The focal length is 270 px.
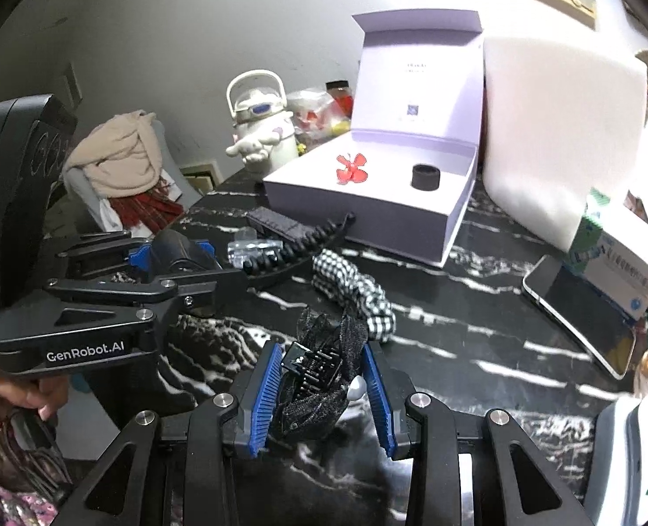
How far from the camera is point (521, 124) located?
22.8 cm

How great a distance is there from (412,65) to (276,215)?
0.35m

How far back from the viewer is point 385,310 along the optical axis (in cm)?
17.9

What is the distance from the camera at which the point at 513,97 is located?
0.22 meters

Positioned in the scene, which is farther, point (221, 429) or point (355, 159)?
point (355, 159)

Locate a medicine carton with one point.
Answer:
(613, 263)

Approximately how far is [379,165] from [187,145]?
0.95 m

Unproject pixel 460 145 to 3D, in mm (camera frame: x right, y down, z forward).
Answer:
(206, -180, 344)

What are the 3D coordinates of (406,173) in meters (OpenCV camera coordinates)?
(0.130, -0.143, 0.399)

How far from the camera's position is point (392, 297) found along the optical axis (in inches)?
8.92

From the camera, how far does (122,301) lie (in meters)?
0.09

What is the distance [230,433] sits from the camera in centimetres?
6.1

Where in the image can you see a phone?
(587, 311)

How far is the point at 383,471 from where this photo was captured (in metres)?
0.12

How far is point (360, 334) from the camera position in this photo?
0.372 feet

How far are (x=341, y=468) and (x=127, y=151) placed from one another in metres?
1.08

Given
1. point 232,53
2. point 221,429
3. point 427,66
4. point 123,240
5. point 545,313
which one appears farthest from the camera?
point 232,53

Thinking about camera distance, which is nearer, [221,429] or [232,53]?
[221,429]

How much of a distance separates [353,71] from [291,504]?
0.79m
